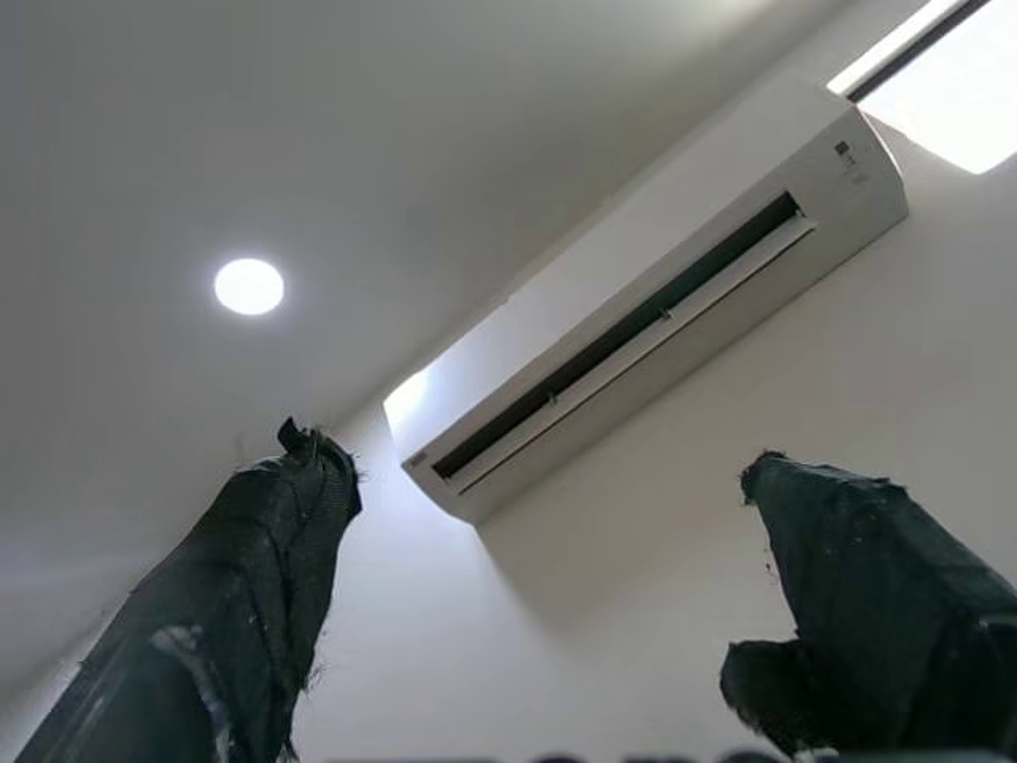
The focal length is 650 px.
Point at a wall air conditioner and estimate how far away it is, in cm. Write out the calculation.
Pixel: (760, 202)
Endpoints: (402, 465), (868, 125)
Apparent span = sqrt((868 - 402)^2 + (465 - 125)^2) = 577 px
True span ≈ 55.4 cm
Distance = focal length * true span / apparent span = 650 * 55.4 / 577 = 62.4 cm
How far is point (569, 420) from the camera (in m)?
0.712
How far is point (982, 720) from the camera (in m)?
0.064
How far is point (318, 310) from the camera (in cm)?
97.3
